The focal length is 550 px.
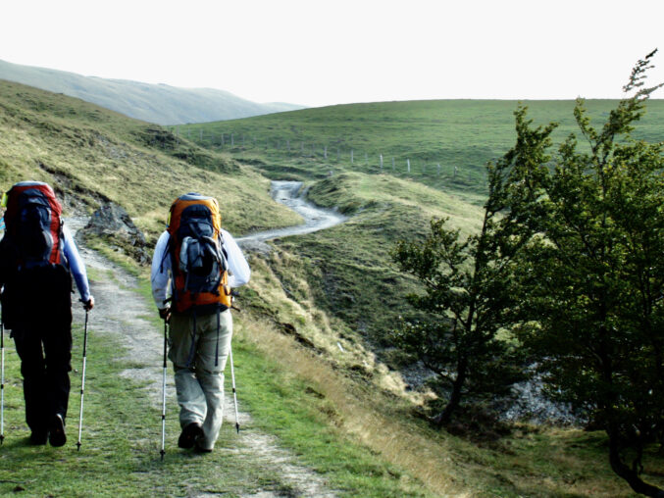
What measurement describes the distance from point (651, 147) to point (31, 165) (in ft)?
138

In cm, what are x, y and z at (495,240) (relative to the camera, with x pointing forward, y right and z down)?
(2370, 692, -36)

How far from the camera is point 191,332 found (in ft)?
21.5

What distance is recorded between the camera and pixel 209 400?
666cm

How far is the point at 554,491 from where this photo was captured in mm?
17016

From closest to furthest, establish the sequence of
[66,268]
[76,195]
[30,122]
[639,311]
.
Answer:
[66,268]
[639,311]
[76,195]
[30,122]

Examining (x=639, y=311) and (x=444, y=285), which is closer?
(x=639, y=311)

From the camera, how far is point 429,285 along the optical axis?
25.3 m

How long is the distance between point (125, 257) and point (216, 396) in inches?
851

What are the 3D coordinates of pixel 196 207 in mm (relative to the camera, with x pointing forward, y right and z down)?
(6720, -1676, -515)

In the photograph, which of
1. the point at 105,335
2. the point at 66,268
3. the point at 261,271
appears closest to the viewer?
the point at 66,268

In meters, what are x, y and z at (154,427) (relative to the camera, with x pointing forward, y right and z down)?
(7.88, -2.59, 2.60)

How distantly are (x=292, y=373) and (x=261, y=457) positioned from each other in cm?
588

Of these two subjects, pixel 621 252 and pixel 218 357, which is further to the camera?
pixel 621 252

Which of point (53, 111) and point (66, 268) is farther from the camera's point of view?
point (53, 111)

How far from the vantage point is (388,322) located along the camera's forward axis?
114 feet

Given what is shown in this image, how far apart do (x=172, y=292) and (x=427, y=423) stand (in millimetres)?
17754

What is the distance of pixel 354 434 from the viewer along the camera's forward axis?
371 inches

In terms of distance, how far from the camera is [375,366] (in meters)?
28.9

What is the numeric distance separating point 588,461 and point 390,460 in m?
16.3

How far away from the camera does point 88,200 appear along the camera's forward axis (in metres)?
42.5

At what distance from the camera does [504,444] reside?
73.9 feet

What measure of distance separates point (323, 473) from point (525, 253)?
678 inches
